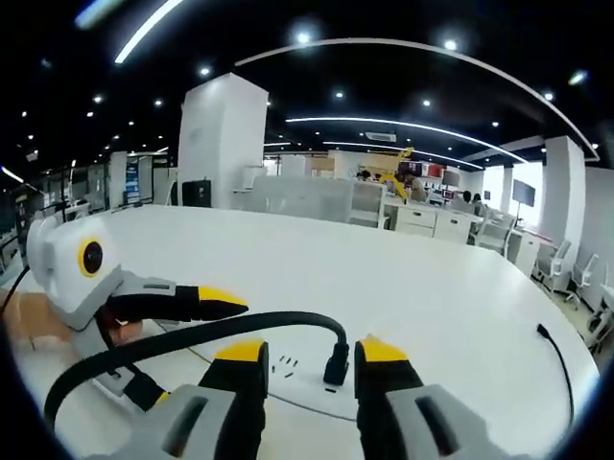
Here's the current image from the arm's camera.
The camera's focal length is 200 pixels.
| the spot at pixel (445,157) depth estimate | 469.4 cm |
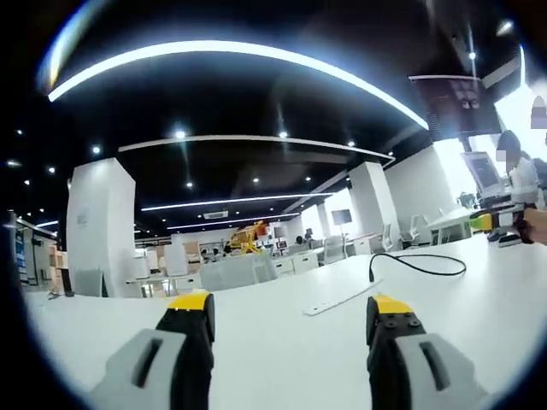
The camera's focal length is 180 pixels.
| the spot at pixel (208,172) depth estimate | 376.3 cm |
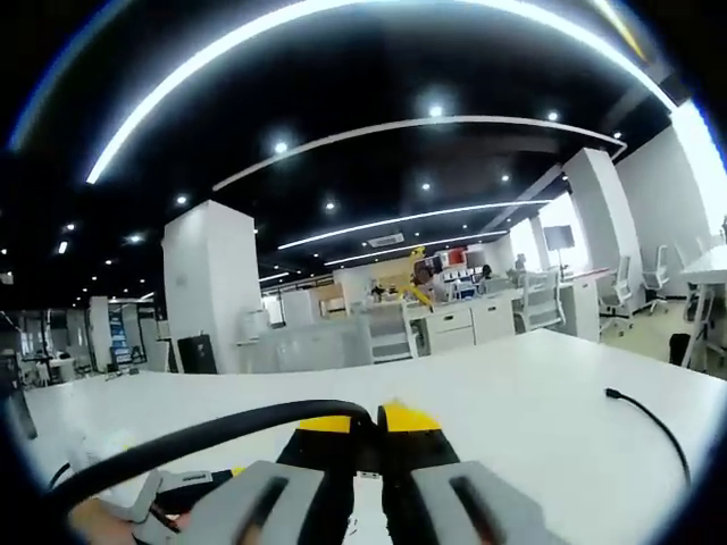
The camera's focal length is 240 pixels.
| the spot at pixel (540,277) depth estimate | 183.7 cm |
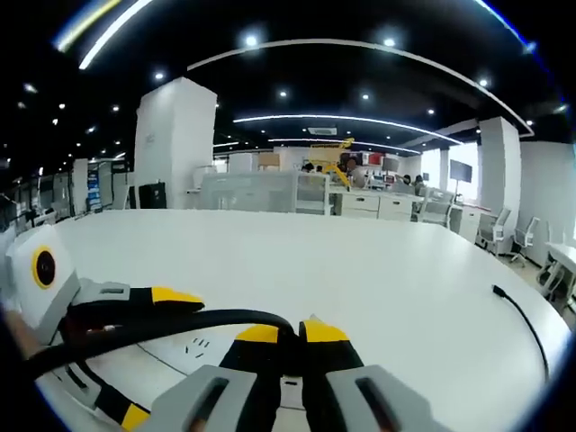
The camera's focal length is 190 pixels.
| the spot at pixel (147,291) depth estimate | 13.0 cm |
